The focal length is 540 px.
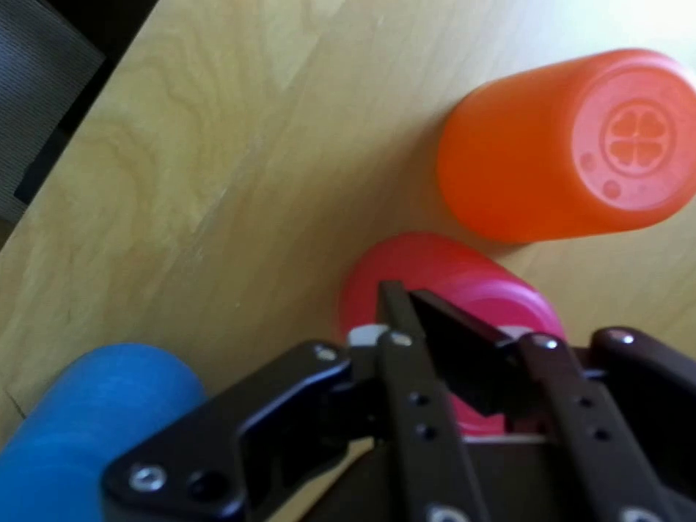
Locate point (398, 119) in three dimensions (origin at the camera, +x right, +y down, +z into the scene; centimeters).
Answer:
(2.2, -6.4, 24.4)

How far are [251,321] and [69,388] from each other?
8.0 cm

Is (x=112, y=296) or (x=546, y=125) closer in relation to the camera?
(x=546, y=125)

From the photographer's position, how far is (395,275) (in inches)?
8.25

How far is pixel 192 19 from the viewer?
0.228 m

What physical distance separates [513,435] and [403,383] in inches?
0.83

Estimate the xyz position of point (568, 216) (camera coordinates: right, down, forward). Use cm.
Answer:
(7.2, -1.5, 18.2)

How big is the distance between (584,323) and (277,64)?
7.41 inches

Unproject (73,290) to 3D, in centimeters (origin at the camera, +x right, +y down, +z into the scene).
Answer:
(-12.3, 1.3, 23.3)

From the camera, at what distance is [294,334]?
0.814ft

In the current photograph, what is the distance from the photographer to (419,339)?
0.127m

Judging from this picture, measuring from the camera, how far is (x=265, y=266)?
0.243 m

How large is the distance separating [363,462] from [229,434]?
24 mm

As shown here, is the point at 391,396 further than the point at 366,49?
No

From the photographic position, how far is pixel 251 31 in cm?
23.2

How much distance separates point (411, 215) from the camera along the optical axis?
0.821 ft

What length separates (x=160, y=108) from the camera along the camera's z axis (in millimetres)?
230

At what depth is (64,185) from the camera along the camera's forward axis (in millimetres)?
228

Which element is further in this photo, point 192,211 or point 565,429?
point 192,211

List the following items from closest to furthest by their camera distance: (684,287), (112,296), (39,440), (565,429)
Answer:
(565,429)
(39,440)
(112,296)
(684,287)

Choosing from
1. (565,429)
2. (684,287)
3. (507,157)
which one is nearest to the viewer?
(565,429)

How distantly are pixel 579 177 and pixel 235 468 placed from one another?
134 mm
